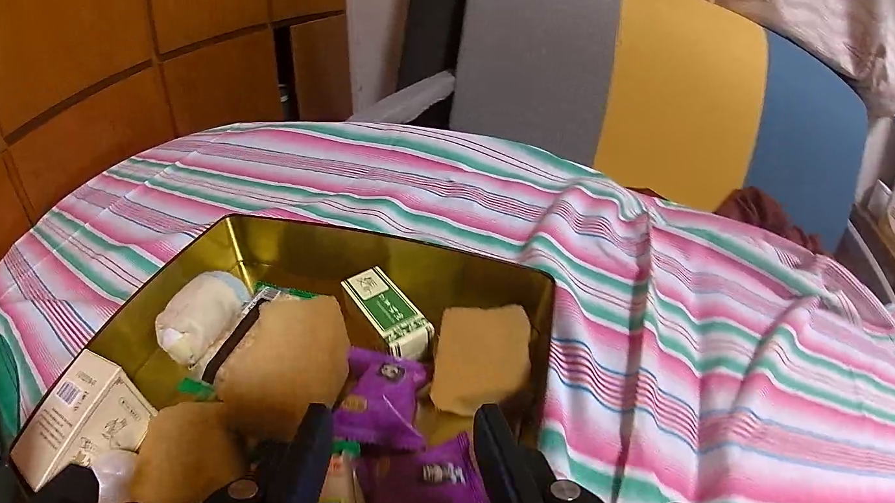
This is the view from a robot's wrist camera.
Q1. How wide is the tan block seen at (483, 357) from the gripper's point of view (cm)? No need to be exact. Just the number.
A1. 5

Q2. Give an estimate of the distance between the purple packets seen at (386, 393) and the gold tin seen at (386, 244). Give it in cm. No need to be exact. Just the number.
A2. 12

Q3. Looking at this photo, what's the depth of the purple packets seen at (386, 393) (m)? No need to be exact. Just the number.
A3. 0.21

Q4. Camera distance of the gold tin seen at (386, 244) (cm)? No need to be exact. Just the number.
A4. 28

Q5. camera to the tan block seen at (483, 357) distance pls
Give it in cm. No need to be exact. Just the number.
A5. 22

